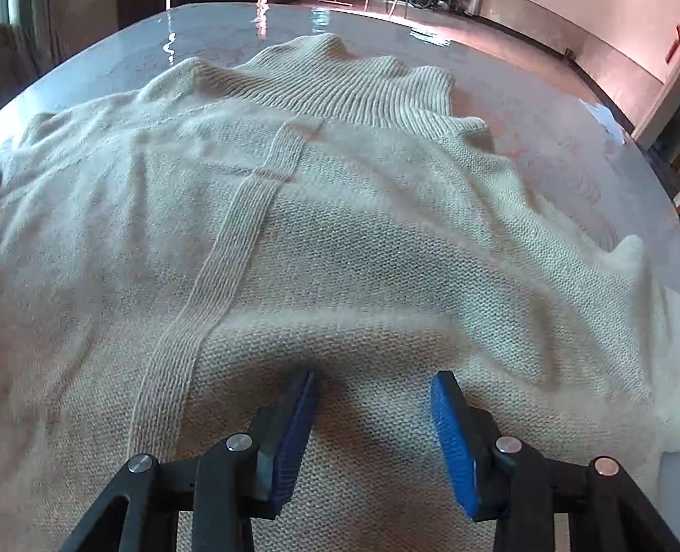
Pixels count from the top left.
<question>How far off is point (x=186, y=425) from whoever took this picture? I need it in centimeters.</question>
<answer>9.8cm.</answer>
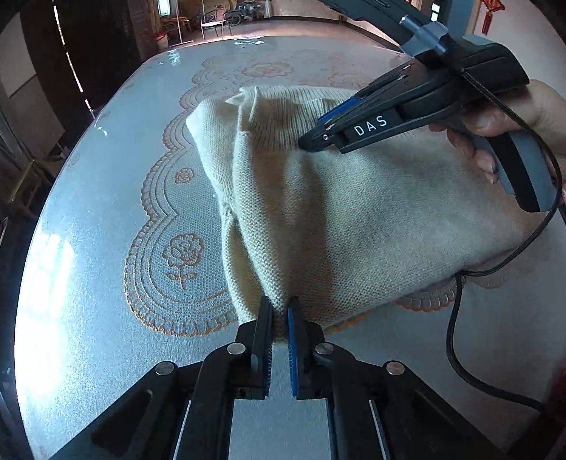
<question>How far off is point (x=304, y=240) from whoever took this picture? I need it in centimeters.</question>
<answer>13.8cm.</answer>
